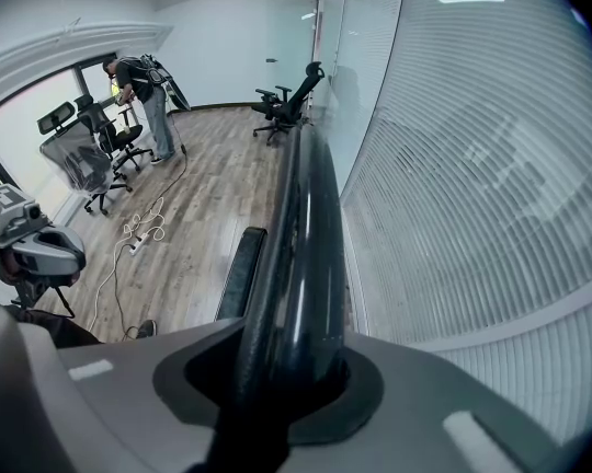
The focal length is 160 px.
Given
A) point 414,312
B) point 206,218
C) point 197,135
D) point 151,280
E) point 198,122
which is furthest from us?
point 198,122

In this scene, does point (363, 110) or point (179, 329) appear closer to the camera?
point (179, 329)

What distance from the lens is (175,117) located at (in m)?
3.131

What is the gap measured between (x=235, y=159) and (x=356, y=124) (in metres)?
1.449

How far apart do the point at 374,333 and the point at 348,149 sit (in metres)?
1.322

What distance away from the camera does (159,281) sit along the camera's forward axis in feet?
2.991

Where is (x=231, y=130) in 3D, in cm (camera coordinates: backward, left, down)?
(-244.6, 105.6, -183.6)

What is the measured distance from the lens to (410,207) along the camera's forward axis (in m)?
0.647

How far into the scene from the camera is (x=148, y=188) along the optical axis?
4.782ft

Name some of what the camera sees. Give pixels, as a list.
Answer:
- backrest (305, 225)
- standing person (151, 93)

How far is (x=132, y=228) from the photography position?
1.128 meters

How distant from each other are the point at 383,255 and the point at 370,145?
678 millimetres

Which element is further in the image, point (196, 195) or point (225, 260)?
point (196, 195)

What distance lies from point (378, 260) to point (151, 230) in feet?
5.746

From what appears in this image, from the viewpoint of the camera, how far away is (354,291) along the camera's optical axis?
1.051 m

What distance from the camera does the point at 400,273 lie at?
27.11 inches

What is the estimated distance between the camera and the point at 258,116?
2.984 metres

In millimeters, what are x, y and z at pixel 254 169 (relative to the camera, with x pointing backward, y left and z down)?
(-1773, 454, -771)
